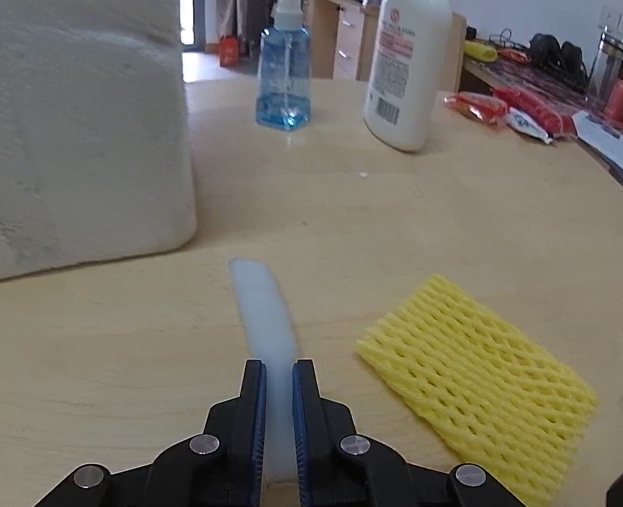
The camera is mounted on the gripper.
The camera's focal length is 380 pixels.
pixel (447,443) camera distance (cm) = 13
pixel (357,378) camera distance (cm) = 15
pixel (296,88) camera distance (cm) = 30
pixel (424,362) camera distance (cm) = 15
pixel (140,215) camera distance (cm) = 17
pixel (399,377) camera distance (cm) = 14
